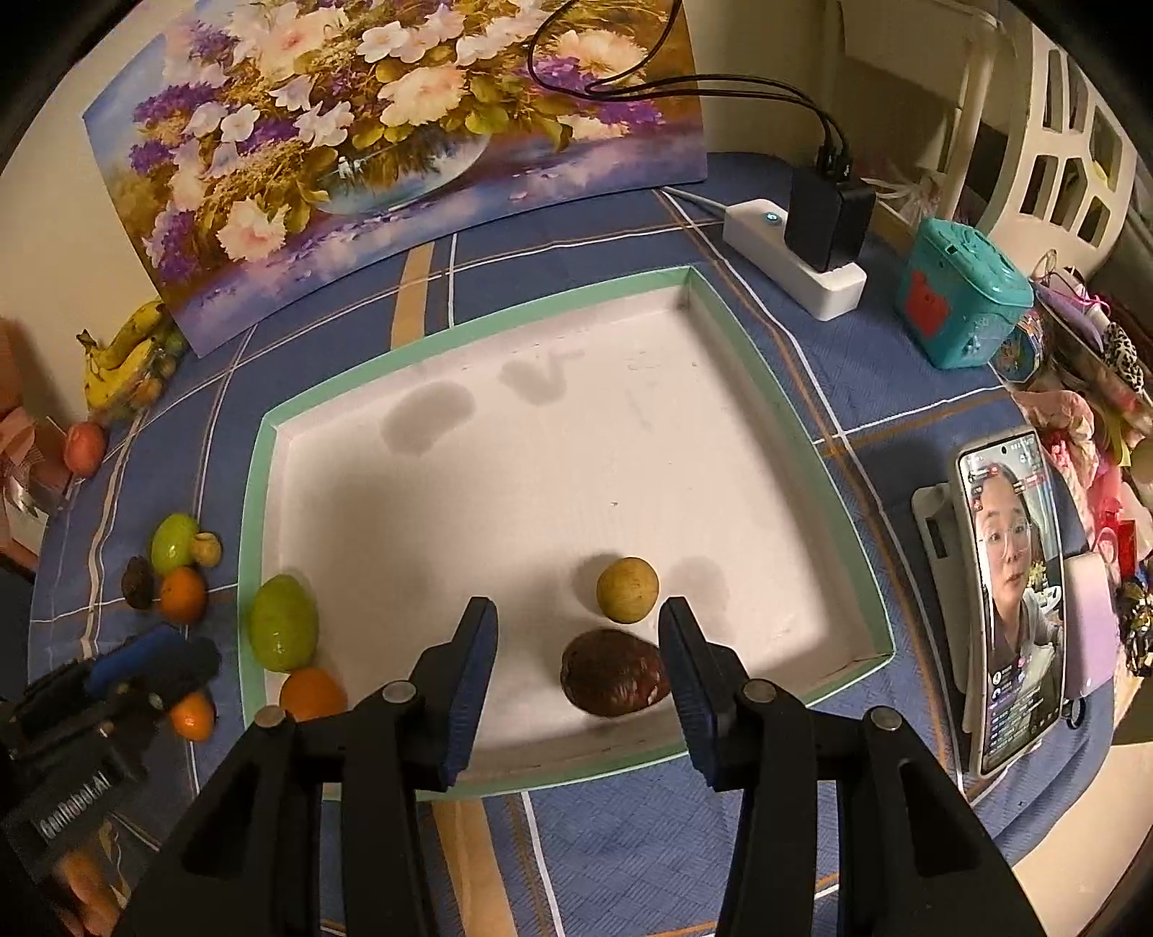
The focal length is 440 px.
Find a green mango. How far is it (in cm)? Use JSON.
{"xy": [282, 632], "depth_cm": 16.8}
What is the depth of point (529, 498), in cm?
21.2
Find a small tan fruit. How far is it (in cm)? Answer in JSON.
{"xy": [627, 589], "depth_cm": 16.6}
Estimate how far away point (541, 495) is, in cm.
21.2
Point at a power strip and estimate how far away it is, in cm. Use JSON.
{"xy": [793, 260], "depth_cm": 23.7}
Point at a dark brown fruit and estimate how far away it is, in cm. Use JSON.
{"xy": [612, 671], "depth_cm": 14.7}
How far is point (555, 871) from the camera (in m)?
0.14
